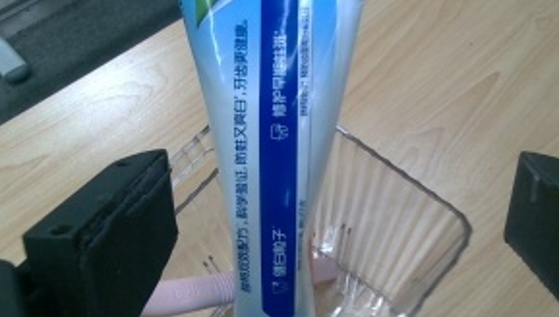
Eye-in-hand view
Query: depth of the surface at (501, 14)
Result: Approx. 33.3 cm
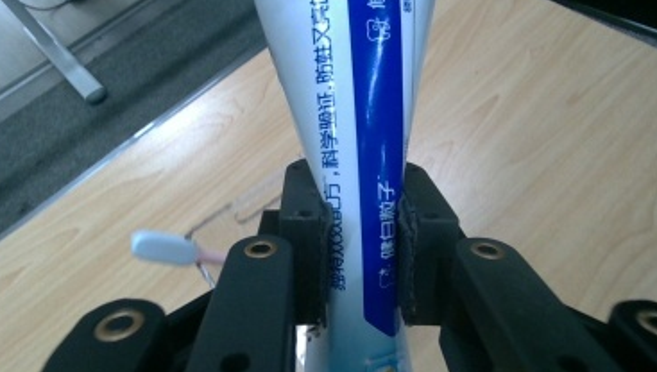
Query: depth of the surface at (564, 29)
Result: Approx. 40.4 cm
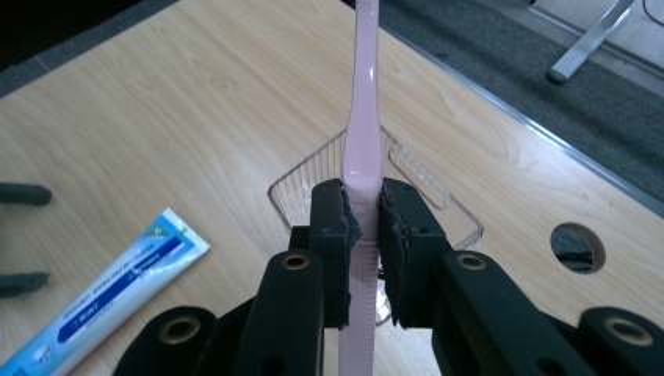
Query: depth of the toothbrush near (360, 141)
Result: Approx. 9.7 cm
